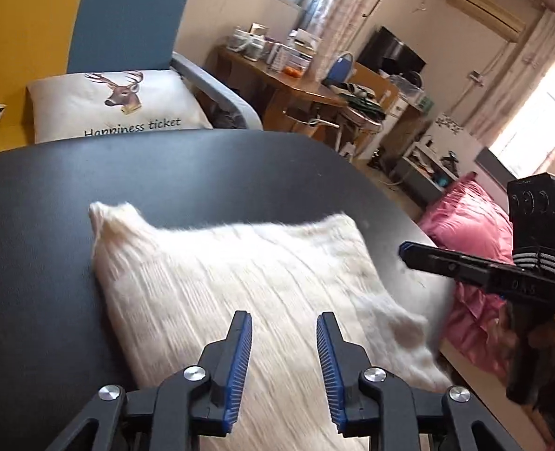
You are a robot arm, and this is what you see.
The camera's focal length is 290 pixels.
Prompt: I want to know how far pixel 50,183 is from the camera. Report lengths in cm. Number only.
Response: 26.5

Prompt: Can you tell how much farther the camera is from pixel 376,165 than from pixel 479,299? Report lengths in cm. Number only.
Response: 178.3

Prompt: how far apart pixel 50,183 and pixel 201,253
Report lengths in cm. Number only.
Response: 24.1

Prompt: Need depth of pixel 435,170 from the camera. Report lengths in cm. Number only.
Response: 232.9

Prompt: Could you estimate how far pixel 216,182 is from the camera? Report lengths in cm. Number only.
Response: 41.0

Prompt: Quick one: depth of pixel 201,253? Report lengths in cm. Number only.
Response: 20.3

